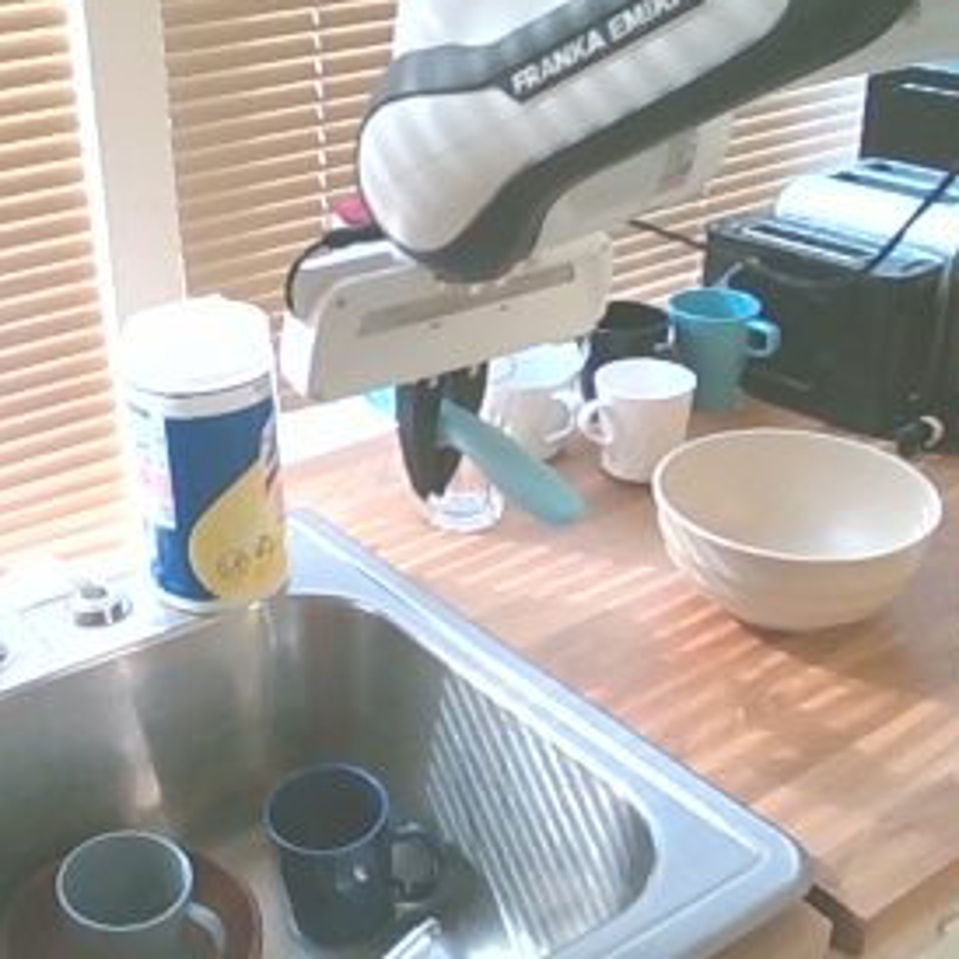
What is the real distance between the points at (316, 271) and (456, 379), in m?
0.128
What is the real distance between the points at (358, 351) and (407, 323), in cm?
3.2
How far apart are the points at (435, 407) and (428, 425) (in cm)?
1.2
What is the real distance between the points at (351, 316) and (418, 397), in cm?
9.5
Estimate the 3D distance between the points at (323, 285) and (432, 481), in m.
0.176
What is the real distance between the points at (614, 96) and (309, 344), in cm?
27.3
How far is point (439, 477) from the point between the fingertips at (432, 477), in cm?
1.5
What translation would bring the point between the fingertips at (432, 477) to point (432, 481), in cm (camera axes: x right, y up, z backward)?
-0.2, -0.1, 1.5
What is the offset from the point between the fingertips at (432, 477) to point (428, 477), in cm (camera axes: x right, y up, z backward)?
-0.4, 0.1, 1.6
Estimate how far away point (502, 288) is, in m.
0.778
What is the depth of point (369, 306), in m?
0.742
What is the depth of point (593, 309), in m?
0.815
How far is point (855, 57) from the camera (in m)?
0.456
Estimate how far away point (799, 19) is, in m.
0.445
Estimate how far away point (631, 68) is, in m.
0.493
